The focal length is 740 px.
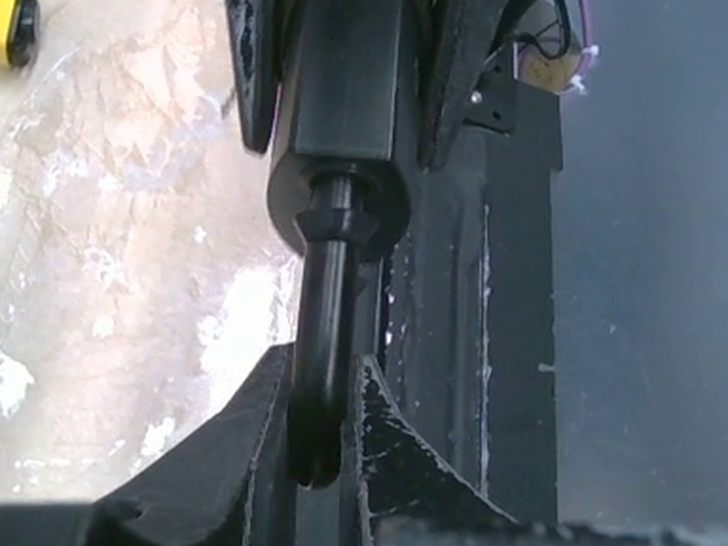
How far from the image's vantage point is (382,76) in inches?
4.48

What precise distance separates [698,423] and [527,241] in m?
0.163

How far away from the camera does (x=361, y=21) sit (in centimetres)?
11.7

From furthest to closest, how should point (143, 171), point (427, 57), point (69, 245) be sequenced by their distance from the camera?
point (143, 171) > point (69, 245) > point (427, 57)

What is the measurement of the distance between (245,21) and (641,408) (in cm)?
41.4

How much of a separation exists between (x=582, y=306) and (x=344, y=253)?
1.284 feet

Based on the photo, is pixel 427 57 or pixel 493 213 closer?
pixel 427 57

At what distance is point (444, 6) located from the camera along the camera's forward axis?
126 mm

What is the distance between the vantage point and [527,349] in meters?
0.447

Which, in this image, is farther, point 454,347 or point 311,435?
point 454,347

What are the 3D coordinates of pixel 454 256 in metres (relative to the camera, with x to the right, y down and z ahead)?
(0.055, -0.010, 0.451)

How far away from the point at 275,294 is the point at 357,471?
0.318m

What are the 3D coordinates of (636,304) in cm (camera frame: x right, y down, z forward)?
(18.3, 2.1, 49.7)

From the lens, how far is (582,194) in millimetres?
513

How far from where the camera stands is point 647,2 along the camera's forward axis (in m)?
0.630

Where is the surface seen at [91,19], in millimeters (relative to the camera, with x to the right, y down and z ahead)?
(-154, -143, 411)

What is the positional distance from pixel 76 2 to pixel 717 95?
512 millimetres

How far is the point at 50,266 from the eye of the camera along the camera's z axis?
1.166ft

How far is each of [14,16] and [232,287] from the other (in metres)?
0.174

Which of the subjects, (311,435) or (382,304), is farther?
(382,304)

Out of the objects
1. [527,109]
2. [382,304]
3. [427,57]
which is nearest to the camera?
[427,57]

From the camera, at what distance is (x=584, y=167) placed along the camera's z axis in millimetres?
523

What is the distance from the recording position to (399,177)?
114mm
